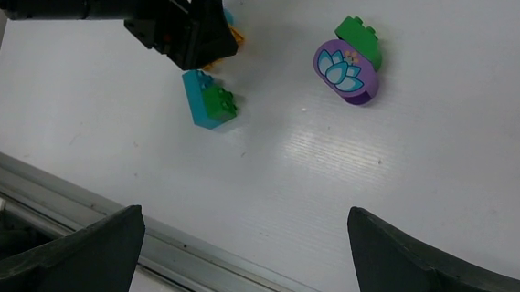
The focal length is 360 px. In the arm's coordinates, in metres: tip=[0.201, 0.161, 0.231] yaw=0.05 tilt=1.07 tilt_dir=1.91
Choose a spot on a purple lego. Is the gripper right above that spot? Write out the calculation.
Purple lego: at (348, 73)
Going straight down, the gripper lands at: (360, 216)
Error right in the picture: about 0.002 m
Error up in the picture: about 0.127 m
Picture right, in the arm's axes = (cos(yaw), sin(yaw)) = (cos(0.05), sin(0.05)) = (0.999, 0.050)
Picture up, in the arm's axes = (-sin(yaw), cos(yaw)) = (-0.050, 0.999)
Move = error right * picture right + error up * picture up = 0.002 * (0.999, 0.050) + 0.127 * (-0.050, 0.999) = (-0.004, 0.127) m
Target = tip + move = (0.201, 0.161) + (-0.004, 0.127) = (0.197, 0.288) m
Length of the move = sqrt((-0.004)^2 + 0.127^2) = 0.127 m
Lined up (within 0.02 m)? 0.127 >= 0.02, so no
